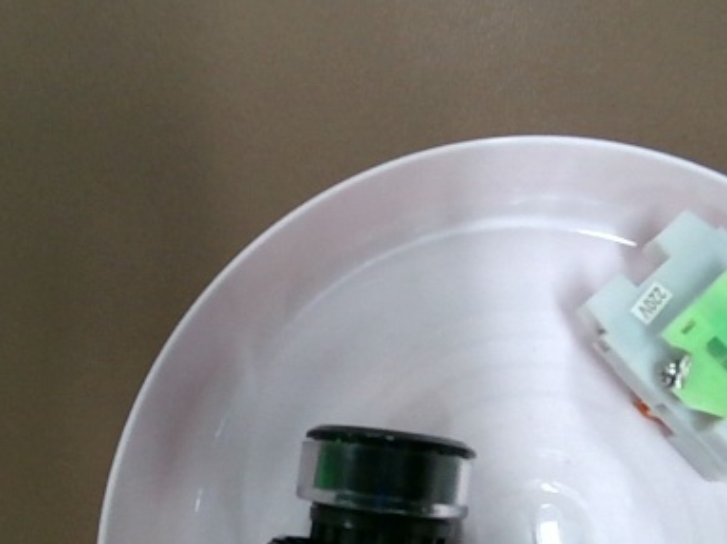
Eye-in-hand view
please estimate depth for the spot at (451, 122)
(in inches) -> Roughly 7.4 in.
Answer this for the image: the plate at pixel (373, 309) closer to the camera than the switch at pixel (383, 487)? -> no
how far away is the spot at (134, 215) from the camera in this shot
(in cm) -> 18.8 cm.
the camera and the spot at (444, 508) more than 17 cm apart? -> no
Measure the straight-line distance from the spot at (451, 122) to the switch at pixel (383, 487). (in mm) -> Best guess: 97 mm.
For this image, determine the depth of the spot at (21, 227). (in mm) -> That's 189 mm.
